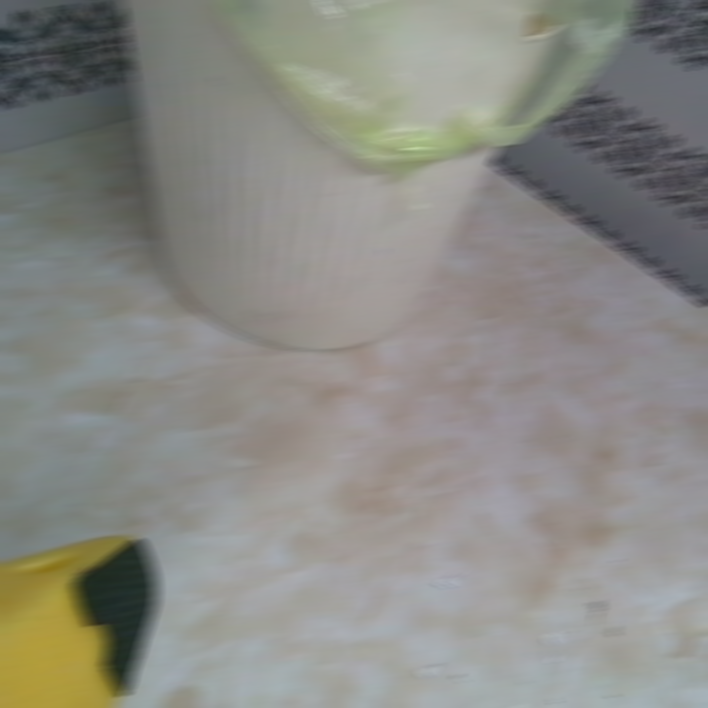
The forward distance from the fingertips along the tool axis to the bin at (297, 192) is 248 mm.
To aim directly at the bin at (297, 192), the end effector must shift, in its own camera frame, up.
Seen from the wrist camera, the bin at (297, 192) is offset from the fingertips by 76 mm to the left.
